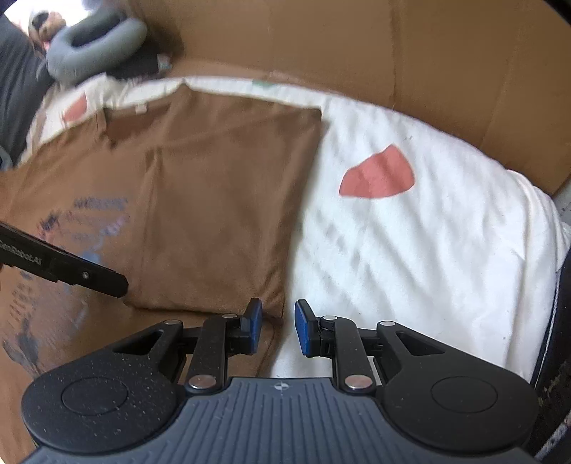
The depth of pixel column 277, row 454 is 4 cm.
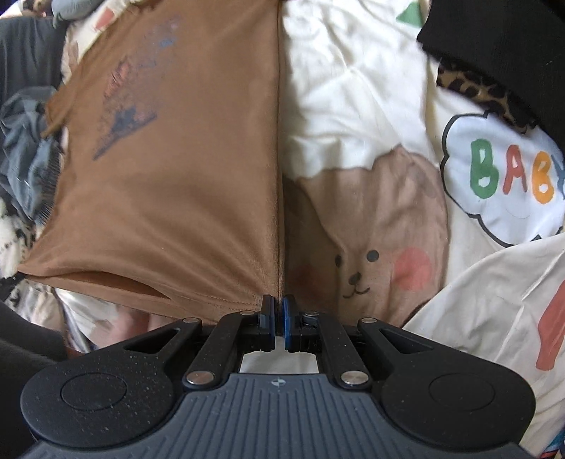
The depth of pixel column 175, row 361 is 6 cm.
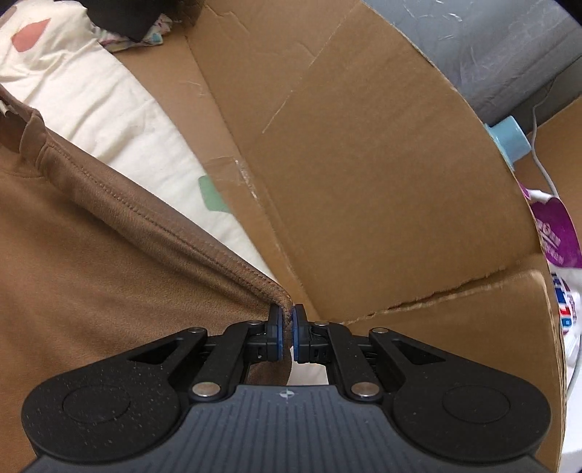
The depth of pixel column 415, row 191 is 19 cm.
